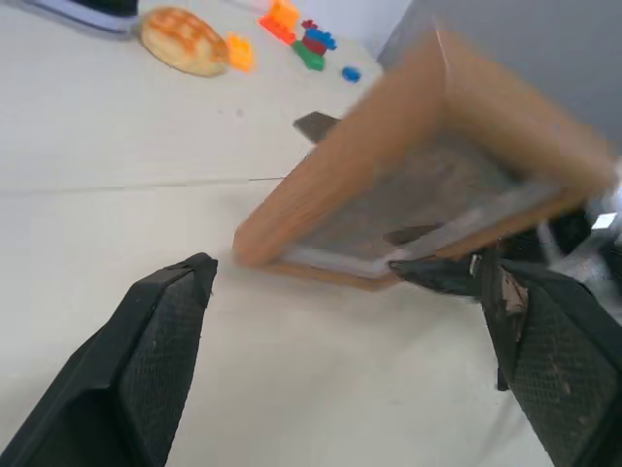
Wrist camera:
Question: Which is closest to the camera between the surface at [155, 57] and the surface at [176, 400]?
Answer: surface at [176, 400]

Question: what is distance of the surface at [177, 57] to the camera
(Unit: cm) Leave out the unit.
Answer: 38.2

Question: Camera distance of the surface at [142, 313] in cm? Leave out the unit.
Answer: 6.7

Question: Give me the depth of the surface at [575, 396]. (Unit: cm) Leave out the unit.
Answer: 6.2

